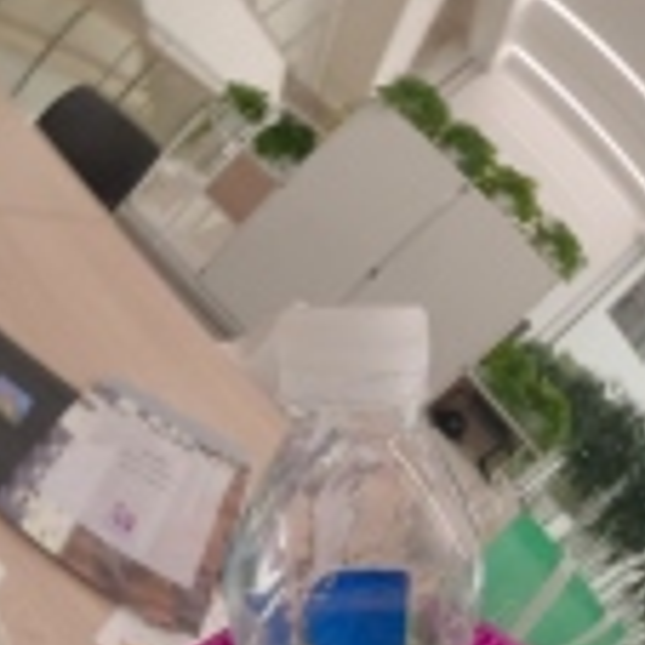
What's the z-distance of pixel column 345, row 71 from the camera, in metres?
5.780

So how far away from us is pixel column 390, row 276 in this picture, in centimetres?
279.0

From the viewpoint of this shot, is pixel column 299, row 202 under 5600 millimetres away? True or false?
True

